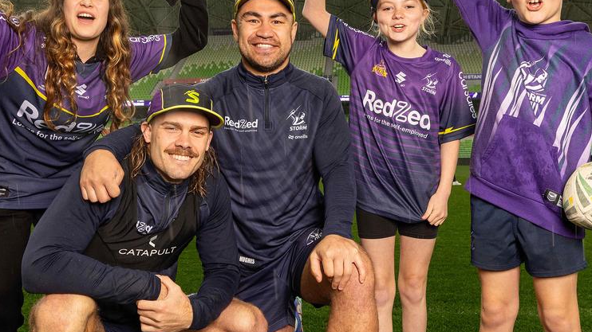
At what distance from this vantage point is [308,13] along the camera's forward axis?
3614 millimetres

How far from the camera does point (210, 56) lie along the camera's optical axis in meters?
44.3

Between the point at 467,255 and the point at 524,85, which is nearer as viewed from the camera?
the point at 524,85

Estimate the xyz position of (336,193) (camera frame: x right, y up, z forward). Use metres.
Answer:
(0.21, -0.14, 3.00)

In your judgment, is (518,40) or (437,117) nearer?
(518,40)

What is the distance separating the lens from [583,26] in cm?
275

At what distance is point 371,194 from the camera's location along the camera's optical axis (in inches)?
130

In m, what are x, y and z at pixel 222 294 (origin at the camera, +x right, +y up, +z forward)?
(-0.35, -0.61, 2.83)

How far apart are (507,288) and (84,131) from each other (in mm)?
2285

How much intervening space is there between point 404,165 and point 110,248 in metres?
1.61

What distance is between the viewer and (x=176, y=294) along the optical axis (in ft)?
8.64

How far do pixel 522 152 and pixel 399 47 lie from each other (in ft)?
3.36

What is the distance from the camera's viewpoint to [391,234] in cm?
333

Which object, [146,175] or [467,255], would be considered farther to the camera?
[467,255]

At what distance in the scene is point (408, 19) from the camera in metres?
3.25

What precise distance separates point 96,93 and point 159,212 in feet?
2.55

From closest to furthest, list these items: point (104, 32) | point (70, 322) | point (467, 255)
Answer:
point (70, 322) → point (104, 32) → point (467, 255)

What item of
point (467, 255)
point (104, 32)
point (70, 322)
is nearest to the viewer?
point (70, 322)

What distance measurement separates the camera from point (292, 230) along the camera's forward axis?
3.14 metres

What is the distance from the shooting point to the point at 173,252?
2.97m

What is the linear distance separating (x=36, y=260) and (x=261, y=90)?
4.56 ft

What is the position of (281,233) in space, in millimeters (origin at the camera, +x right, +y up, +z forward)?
(-77, -356, 3116)

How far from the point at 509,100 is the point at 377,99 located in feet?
2.66
